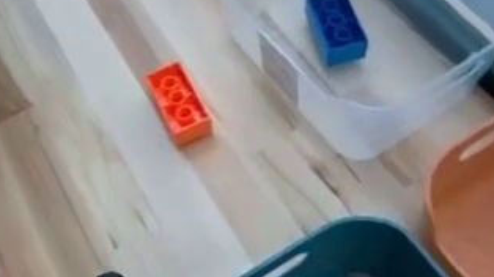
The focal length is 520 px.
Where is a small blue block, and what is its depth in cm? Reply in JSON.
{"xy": [340, 38], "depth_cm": 40.1}
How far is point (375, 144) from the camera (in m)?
0.370
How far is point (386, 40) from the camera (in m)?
0.425
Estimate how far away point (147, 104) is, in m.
0.437
